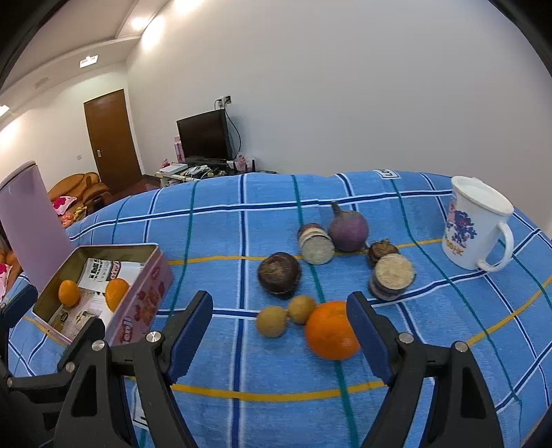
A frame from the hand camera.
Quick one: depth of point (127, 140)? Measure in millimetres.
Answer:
It's 3083 millimetres away.
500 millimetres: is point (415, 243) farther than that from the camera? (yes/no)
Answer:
No
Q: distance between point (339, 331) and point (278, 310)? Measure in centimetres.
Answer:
Estimated: 5.5 centimetres.
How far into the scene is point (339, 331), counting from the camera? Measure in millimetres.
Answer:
It's about 134 millimetres away.
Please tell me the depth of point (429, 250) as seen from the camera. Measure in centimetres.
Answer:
I'd say 23.7 centimetres.
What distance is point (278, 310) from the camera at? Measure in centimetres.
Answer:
Close to 16.8 centimetres.
